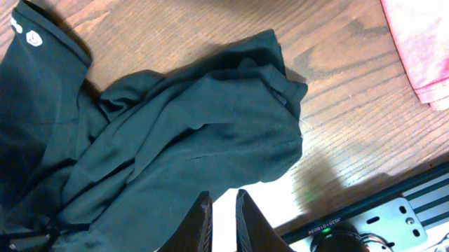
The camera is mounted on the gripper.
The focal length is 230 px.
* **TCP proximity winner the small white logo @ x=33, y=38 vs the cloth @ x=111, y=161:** The cloth
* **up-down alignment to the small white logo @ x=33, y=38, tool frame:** Up by 0.052 m
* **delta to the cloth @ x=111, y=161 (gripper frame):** Left by 0.159 m / down by 0.109 m / forward by 0.197 m
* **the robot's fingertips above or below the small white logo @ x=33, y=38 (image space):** Below
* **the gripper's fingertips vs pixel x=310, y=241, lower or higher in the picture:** Higher
